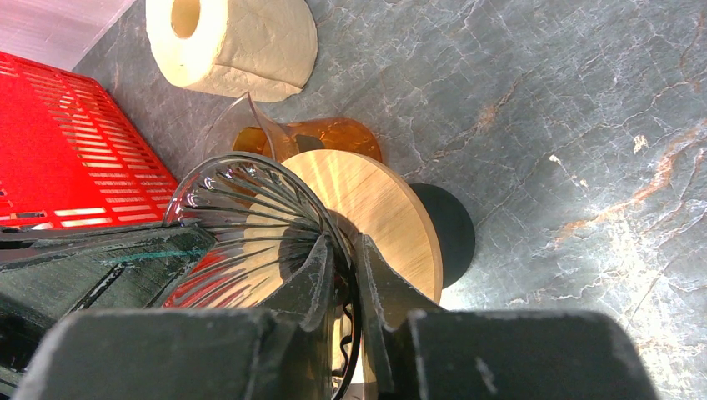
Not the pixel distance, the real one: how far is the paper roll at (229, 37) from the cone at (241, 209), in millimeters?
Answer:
approximately 160 mm
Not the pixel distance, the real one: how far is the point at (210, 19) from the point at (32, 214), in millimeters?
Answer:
approximately 230 mm
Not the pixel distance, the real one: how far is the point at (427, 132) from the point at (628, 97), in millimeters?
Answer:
approximately 134 mm
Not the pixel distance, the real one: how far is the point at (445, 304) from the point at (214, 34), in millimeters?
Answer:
approximately 280 mm
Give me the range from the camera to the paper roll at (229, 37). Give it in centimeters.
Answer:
approximately 26.6 cm
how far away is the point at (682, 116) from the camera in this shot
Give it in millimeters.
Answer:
approximately 214 mm
